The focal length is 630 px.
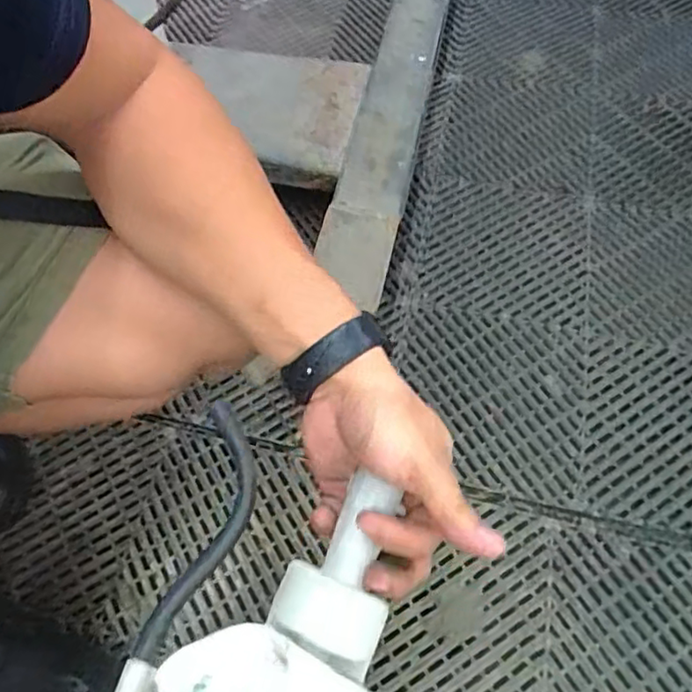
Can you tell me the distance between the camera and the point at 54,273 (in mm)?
403

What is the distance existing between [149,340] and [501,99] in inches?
27.72

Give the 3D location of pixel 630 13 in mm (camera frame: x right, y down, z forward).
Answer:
(464, -545, 1007)

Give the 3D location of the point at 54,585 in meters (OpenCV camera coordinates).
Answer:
(-0.287, 0.233, 0.622)

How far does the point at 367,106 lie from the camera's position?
0.759 meters

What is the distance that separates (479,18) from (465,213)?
1.385 ft

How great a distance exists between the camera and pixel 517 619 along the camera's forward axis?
602 mm

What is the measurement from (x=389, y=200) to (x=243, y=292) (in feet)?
1.165

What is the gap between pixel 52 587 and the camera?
622 millimetres

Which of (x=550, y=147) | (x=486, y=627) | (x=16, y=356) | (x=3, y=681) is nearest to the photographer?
(x=16, y=356)

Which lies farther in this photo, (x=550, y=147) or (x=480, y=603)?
(x=550, y=147)

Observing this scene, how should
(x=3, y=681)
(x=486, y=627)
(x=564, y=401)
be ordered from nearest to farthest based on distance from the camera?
(x=3, y=681)
(x=486, y=627)
(x=564, y=401)

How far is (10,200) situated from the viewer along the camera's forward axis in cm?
41.2

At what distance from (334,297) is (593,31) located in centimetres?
85.7

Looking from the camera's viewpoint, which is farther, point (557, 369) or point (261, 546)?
point (557, 369)

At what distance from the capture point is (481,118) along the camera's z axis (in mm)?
896

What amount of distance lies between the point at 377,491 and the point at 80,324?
0.222 metres

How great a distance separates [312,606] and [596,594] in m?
0.383

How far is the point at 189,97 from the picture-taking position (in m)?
0.358

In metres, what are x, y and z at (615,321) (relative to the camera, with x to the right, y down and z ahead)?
(0.309, -0.031, 0.739)

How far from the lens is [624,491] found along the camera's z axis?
2.152 ft

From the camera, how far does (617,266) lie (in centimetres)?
77.6

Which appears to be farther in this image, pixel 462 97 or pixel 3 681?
pixel 462 97
